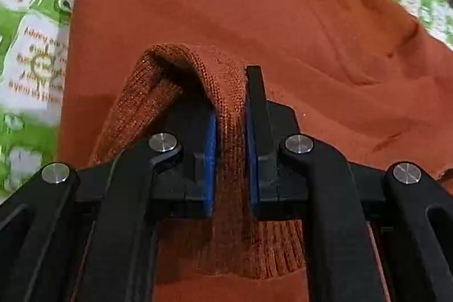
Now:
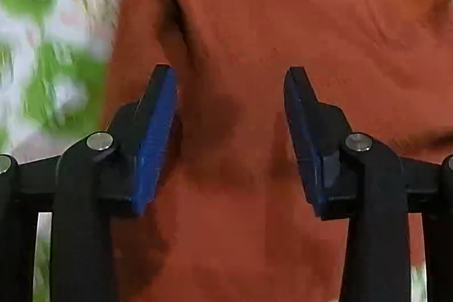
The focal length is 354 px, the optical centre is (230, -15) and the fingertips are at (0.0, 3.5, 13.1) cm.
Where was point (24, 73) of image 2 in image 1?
out of view
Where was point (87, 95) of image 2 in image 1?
[39, 159]
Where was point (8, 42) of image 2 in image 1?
out of view
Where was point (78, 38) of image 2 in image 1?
[27, 103]
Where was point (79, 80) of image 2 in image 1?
[30, 145]
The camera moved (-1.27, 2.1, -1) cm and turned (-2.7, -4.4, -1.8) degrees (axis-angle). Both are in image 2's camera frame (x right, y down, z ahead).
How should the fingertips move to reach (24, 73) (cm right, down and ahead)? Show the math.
In image 1: out of view, so can't triangulate
Estimated depth ≈ 14.4 cm
Right of the camera ≈ -9.8 cm
Down from the camera ≈ 4.2 cm
Offset = (right, down, depth) - fingertips = (-9.8, 4.2, 14.4) - (0.0, 3.5, 13.1) = (-9.8, 0.7, 1.3) cm
Between the fingers? no
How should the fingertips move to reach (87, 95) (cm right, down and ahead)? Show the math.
In image 1: (39, 159)
Lens distortion: too large to triangulate
Estimated depth ≈ 15.7 cm
Right of the camera ≈ -7.0 cm
Down from the camera ≈ 5.4 cm
Offset = (right, down, depth) - fingertips = (-7.0, 5.4, 15.7) - (0.0, 3.5, 13.1) = (-7.0, 1.9, 2.6) cm
Between the fingers? no
